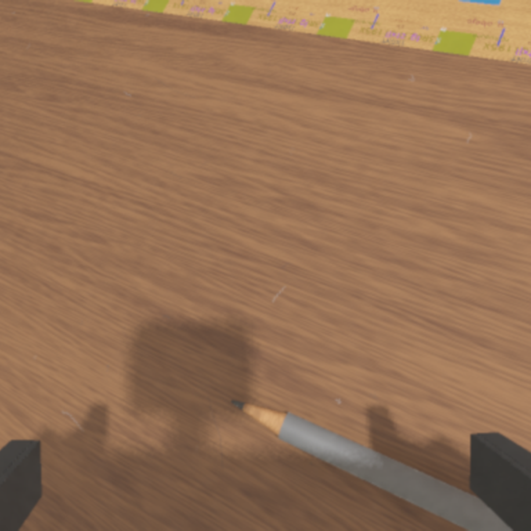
Alignment to the marker seen at 379,469, two components please: lateral and vertical.
The move is 56 mm to the right and 35 mm down.
Camera-to-marker seen at 379,469 range?
Its depth is about 183 mm.
How far should the end effector advance along its axis to be level with point 112,390?
125 mm ahead.
